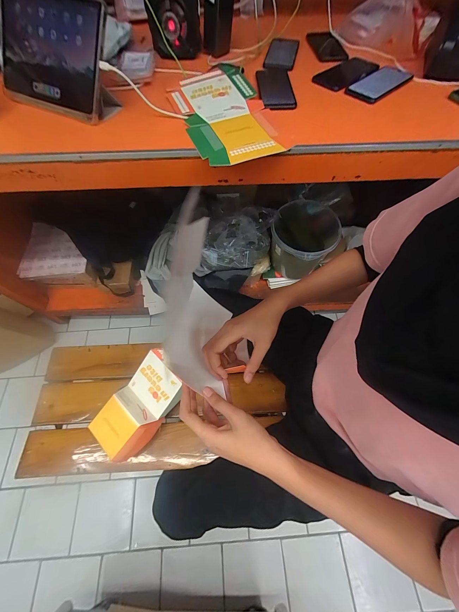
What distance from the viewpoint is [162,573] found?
29.64 inches

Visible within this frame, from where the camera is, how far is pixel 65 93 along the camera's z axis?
54.8 centimetres

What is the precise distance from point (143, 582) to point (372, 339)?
1.06 meters

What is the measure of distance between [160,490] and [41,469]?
265mm

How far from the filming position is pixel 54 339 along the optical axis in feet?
3.56

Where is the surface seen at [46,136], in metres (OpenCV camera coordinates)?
(-0.424, -0.393, 0.540)

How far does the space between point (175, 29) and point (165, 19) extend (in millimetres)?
54

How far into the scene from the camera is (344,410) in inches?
10.48

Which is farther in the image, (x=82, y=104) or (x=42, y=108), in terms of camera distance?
(x=82, y=104)

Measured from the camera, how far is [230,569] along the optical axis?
30.73 inches

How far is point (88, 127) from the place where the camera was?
486mm

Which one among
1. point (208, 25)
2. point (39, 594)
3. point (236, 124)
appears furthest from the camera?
point (39, 594)

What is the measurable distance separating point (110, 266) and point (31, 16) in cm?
70.5

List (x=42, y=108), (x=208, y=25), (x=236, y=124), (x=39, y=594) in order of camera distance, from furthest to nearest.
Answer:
(x=39, y=594) > (x=208, y=25) > (x=42, y=108) > (x=236, y=124)

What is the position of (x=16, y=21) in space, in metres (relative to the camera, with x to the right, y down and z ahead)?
(-0.458, -0.613, 0.502)

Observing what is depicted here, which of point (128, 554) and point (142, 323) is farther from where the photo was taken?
point (142, 323)

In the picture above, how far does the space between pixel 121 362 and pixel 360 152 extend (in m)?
0.70

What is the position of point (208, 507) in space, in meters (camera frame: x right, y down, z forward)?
(-0.041, 0.403, 0.466)

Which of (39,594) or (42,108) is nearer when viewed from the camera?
(42,108)

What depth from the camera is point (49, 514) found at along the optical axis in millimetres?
822

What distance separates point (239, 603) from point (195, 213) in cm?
132.4

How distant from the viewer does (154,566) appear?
0.76m

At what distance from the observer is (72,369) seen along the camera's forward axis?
604mm
